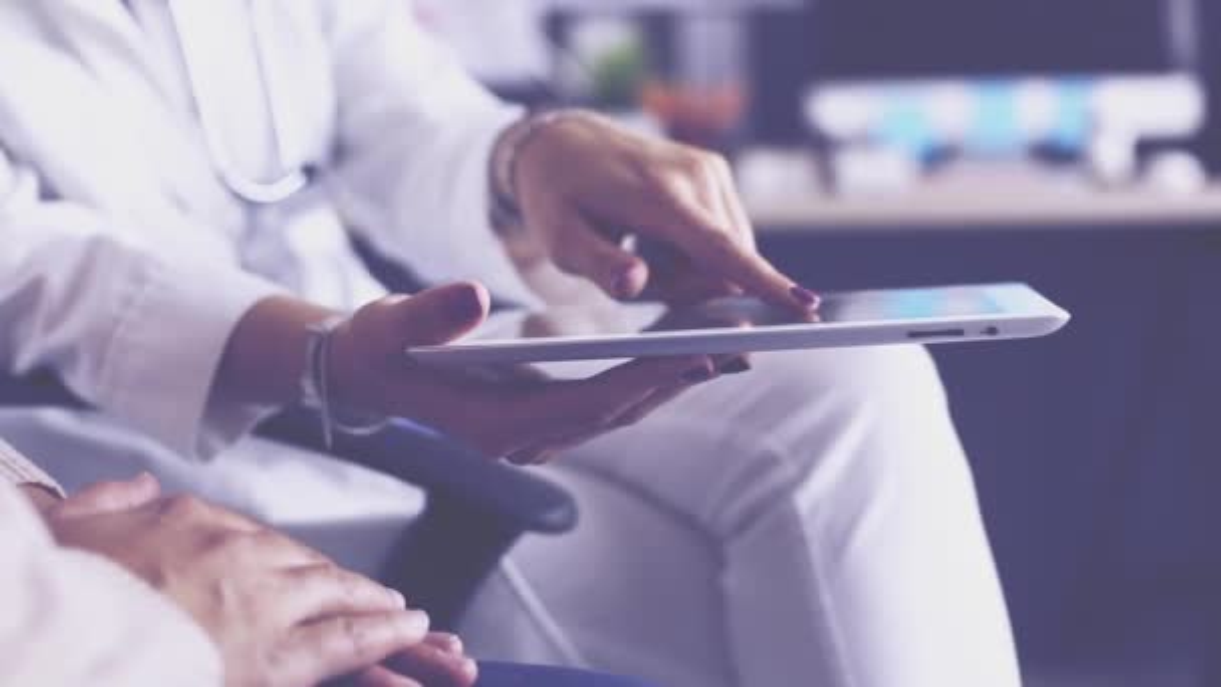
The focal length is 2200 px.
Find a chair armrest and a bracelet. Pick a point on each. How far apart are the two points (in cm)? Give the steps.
Chair armrest: pixel (440, 469), depth ~ 85.6 cm
Bracelet: pixel (322, 386), depth ~ 85.6 cm
Offset in the image plane ~ 5.6 cm
Depth offset = 85.6 - 85.6 = 0.0 cm
Distance = sqrt(offset in the image plane**2 + depth offset**2) = sqrt(5.6**2 + 0.0**2) = 5.6 cm
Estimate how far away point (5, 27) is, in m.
0.95
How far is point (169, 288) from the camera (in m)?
0.90
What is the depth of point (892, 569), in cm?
85.0
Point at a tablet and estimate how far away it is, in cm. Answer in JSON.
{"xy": [752, 326], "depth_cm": 77.8}
